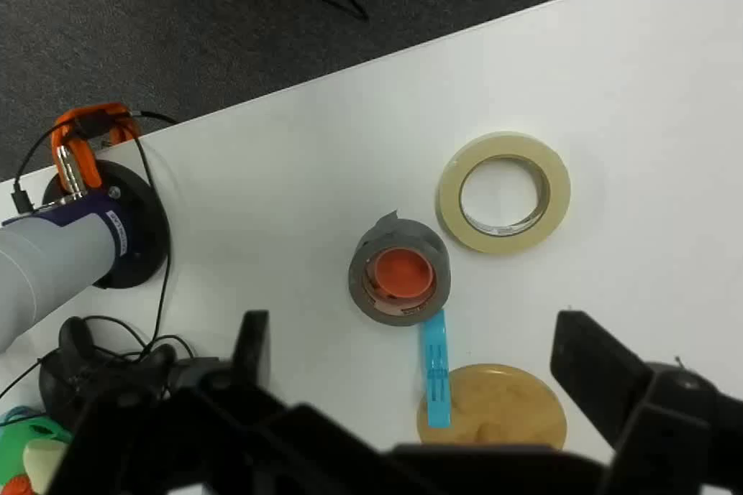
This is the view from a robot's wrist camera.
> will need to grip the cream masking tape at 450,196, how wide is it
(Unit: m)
0.123 m.
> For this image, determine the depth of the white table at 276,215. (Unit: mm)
589 mm.
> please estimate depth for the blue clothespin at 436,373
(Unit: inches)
22.2 in.
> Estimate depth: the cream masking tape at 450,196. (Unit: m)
0.528 m.
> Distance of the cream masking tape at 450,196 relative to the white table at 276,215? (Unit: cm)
18.9 cm.
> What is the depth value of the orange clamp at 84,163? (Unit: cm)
59.2 cm.
